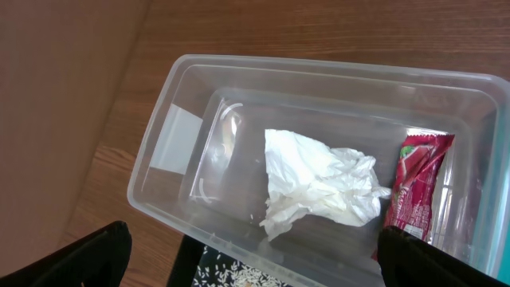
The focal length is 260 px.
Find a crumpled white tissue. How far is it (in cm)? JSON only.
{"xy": [319, 183], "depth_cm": 27.2}
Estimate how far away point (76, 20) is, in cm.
44.1
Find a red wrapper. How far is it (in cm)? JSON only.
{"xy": [413, 187], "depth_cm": 24.9}
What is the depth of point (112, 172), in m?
0.467
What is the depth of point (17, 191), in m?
0.410
